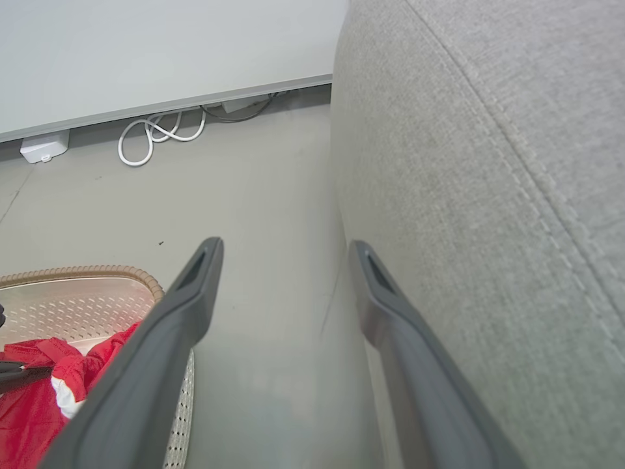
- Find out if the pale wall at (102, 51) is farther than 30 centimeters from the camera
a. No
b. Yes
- b
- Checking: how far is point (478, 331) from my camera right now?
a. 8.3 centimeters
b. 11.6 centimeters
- b
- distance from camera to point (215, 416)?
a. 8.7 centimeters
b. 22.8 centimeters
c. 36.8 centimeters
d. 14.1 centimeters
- c
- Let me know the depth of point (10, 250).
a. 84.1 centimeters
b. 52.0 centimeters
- b
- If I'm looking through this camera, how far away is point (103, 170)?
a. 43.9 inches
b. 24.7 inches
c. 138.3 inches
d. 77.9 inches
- b
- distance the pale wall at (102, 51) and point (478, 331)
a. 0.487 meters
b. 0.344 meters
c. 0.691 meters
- c
